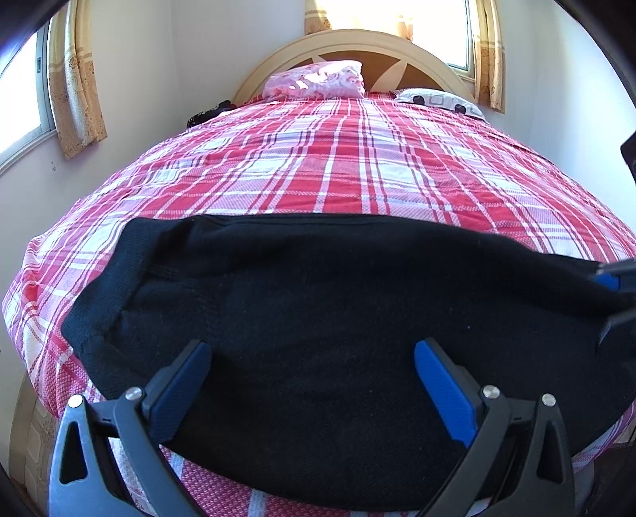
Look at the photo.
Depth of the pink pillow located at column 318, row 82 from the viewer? 97.5cm
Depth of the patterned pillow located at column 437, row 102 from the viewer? 103.1cm
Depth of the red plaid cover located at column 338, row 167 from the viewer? 27.6cm
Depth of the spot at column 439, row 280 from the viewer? 11.9cm
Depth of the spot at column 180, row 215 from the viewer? 20.8cm
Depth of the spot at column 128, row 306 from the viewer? 11.5cm
